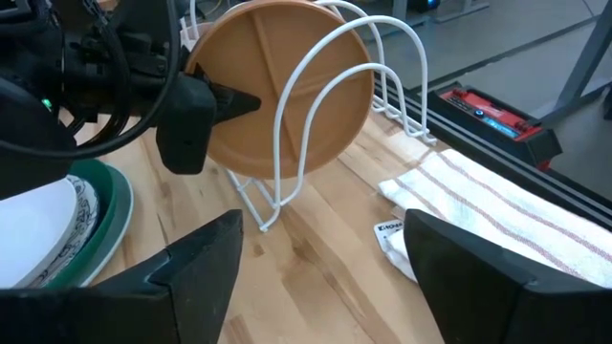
Prompt: If you pull the white plate at pixel (x=39, y=211) toward the centre of the photo, on which side of it are you, left or right? Format: JSON
Response: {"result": "right"}

Prompt: If you covered the left half of this photo with your hand, would most of the white plate at pixel (x=39, y=211) still be visible? Format: JSON
Response: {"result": "no"}

